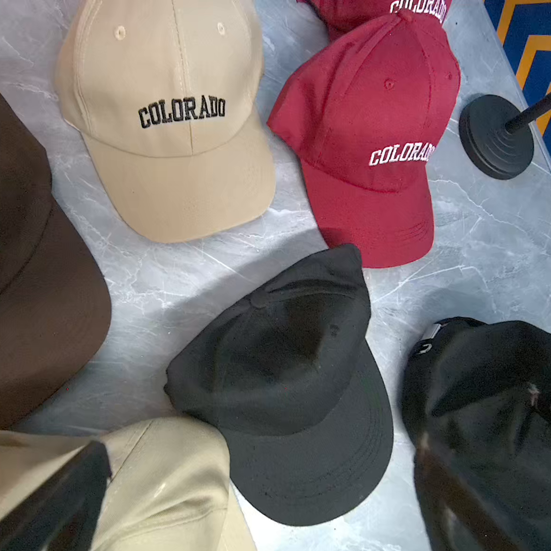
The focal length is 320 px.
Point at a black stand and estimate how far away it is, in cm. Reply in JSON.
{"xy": [495, 134], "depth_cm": 42.4}
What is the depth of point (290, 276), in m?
0.29
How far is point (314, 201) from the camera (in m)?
0.35
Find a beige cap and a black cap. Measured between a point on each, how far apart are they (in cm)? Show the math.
Beige cap: at (158, 65), depth ~ 24.7 cm
Black cap: at (278, 374), depth ~ 22.7 cm
Gap in the image plane ~ 23.8 cm
Depth gap = 24.7 - 22.7 = 2.0 cm
Distance = sqrt(gap in the image plane**2 + depth gap**2) = sqrt(23.8**2 + 2.0**2) = 23.9 cm
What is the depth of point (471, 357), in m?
0.30
